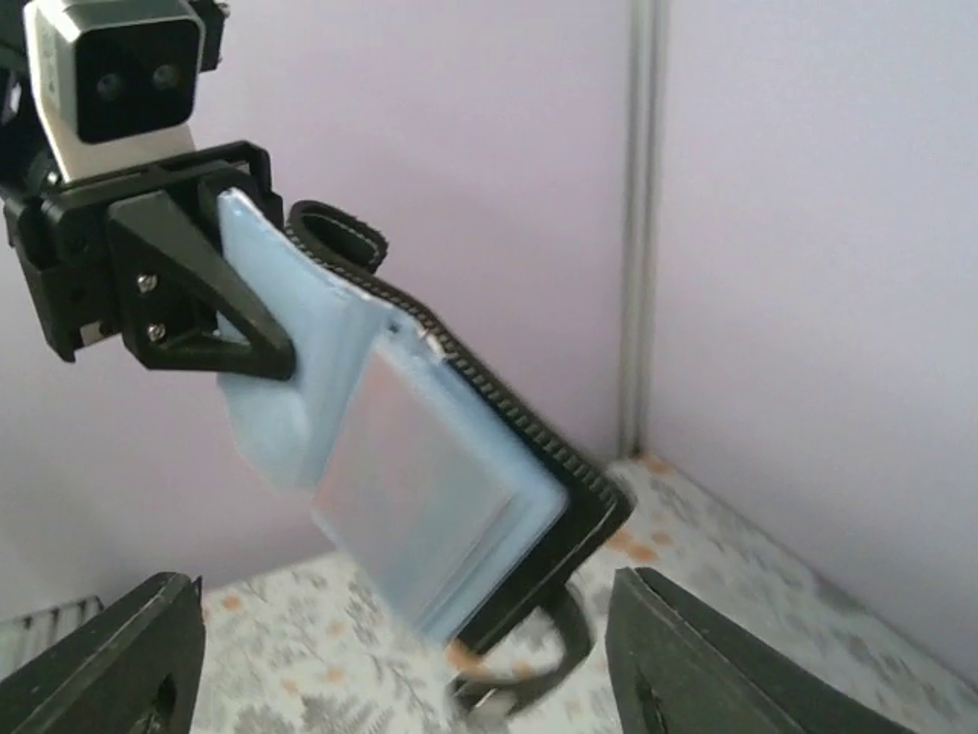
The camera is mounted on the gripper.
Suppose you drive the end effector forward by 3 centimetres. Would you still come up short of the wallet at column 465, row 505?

Yes.

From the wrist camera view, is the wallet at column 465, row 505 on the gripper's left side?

No.

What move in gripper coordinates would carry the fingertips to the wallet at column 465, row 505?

1.3 centimetres to the right, 2.9 centimetres down, 6.3 centimetres forward.

